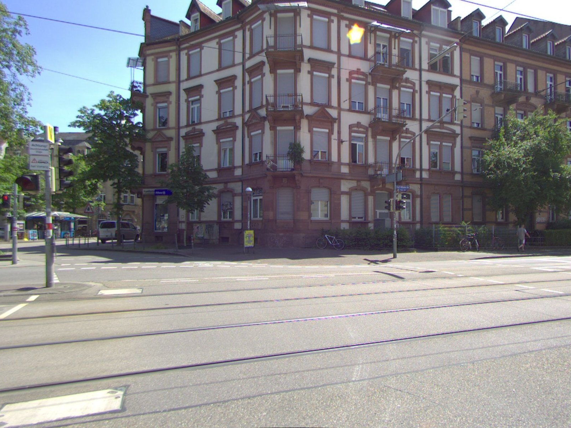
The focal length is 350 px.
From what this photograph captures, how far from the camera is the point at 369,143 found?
967 inches

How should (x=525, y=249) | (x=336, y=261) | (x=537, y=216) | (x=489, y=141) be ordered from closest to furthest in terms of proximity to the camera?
(x=336, y=261) → (x=525, y=249) → (x=489, y=141) → (x=537, y=216)

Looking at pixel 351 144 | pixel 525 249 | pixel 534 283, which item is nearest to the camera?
pixel 534 283

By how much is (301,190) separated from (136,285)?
14.4 metres

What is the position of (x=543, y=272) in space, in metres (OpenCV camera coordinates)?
(8.55, 1.86, 11.37)

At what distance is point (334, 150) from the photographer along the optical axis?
2347 cm

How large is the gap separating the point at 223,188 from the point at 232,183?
2.67 feet

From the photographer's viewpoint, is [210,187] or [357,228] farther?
[210,187]

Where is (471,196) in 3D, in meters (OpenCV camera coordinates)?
(14.93, -1.37, 27.78)

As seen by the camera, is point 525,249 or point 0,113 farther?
point 525,249

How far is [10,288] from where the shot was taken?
919 centimetres

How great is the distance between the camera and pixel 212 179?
26.5 m

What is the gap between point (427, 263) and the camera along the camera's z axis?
14.7 m

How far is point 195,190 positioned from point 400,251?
13549mm

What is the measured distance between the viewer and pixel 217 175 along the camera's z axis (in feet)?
86.2

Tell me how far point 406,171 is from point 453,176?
4235 mm

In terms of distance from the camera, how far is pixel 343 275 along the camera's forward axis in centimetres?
1073

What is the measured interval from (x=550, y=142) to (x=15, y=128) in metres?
31.8

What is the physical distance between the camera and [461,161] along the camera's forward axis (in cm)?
2727

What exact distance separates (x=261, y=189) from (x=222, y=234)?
494 centimetres

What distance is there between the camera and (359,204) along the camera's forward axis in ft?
79.9

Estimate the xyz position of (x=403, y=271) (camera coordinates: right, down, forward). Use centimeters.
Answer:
(397, 187, 1172)

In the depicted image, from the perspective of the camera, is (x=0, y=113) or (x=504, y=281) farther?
(x=0, y=113)
